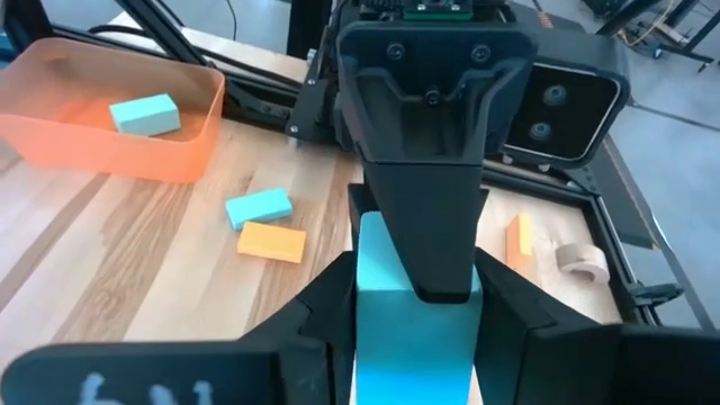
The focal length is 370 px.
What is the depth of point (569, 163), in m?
0.17
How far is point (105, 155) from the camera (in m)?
0.35
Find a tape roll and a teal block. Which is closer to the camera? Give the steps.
Tape roll: pixel (583, 261), depth ≈ 42.7 cm
Teal block: pixel (411, 297), depth ≈ 8.4 cm
Compare the depths: 8.4 < 42.7
Closer: teal block
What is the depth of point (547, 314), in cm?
6.7
